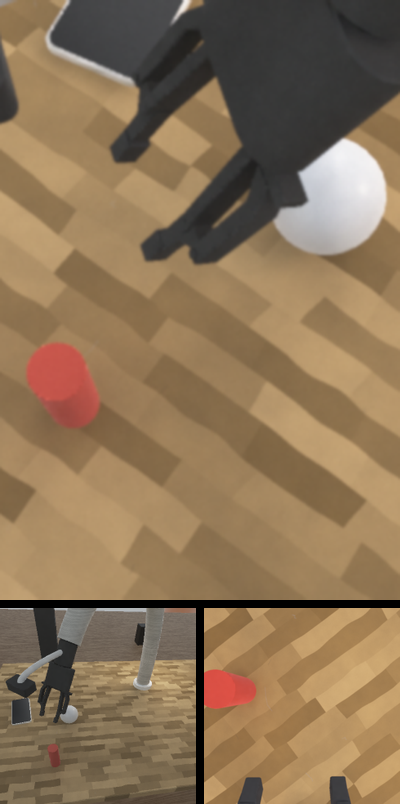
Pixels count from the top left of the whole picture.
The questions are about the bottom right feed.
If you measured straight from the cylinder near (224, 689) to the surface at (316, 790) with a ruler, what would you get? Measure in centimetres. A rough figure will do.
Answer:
16 centimetres
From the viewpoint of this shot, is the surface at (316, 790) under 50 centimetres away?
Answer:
yes
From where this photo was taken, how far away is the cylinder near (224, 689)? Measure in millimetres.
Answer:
170 millimetres
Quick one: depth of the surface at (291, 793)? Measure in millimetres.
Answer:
256 millimetres
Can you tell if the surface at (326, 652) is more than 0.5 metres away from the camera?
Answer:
no
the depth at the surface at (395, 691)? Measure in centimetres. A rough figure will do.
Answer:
25 centimetres
